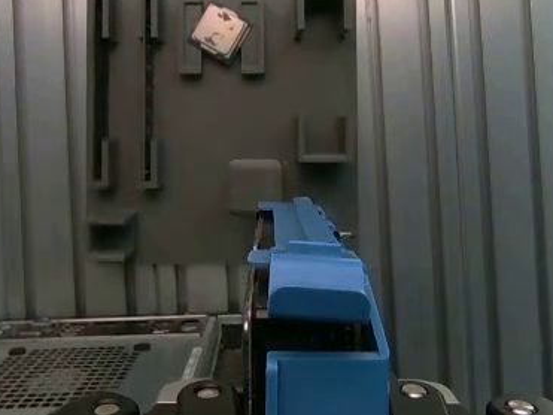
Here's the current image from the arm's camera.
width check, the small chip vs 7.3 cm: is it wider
No.
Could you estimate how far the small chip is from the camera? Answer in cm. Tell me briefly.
44.1 cm or so.
